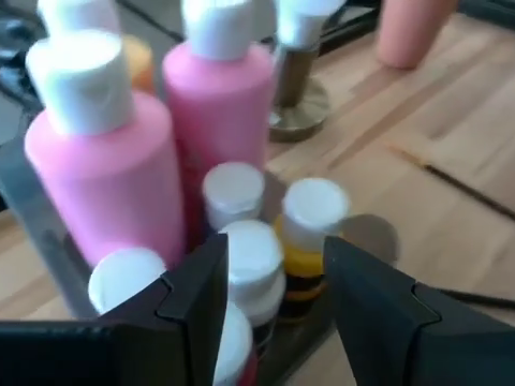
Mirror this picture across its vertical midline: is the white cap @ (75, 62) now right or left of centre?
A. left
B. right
B
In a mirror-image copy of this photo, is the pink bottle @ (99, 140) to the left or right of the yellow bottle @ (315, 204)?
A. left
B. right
B
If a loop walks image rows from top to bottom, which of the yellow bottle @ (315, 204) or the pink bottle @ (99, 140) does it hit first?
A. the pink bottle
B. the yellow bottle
A
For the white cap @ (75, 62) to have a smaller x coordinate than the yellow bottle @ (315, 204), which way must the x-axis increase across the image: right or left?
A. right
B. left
A
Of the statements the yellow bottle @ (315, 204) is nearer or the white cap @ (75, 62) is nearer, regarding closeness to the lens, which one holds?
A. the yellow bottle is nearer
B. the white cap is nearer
B
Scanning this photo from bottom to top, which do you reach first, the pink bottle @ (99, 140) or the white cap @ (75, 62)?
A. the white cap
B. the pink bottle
B
